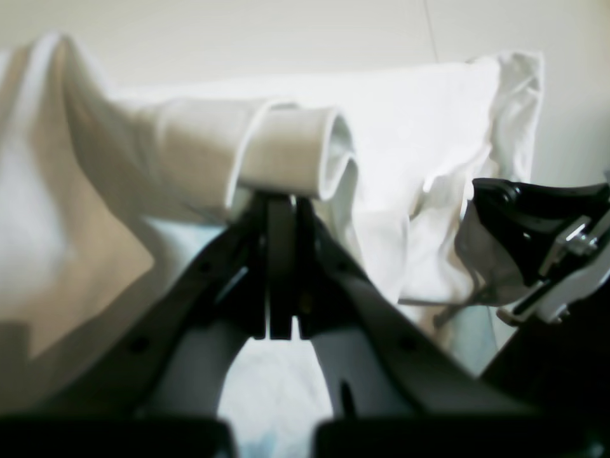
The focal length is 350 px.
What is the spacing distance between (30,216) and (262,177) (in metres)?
0.09

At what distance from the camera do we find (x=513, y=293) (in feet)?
0.92

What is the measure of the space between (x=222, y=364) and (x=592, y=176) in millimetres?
568

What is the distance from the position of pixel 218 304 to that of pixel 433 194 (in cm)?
20.8

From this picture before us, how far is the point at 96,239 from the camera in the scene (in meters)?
0.14

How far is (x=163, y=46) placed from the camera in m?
0.15

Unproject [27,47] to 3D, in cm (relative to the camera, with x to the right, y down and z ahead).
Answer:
(-10.6, -7.0, 12.4)

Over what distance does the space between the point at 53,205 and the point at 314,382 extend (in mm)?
164

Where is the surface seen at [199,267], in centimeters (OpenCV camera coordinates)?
(-2.7, 1.0, 8.6)

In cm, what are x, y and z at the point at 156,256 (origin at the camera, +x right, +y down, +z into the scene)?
(-6.4, 1.2, 14.5)

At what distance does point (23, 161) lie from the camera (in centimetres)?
12.3

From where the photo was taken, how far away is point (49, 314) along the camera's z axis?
130mm

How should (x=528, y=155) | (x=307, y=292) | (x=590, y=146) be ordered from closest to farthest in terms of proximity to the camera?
(x=307, y=292), (x=528, y=155), (x=590, y=146)

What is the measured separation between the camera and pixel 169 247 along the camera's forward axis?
14.6 cm

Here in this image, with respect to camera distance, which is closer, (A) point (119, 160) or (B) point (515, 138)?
(A) point (119, 160)

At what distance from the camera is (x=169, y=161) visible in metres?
0.11

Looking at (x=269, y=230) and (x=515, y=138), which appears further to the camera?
(x=515, y=138)

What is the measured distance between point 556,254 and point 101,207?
267mm

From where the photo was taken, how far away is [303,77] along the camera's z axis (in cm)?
19.9

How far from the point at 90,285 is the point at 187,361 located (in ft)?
0.32

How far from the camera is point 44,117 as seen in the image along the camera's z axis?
126 millimetres

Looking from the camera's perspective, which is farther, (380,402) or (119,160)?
(119,160)

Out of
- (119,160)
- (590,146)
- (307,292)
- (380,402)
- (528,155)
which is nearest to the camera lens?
(380,402)
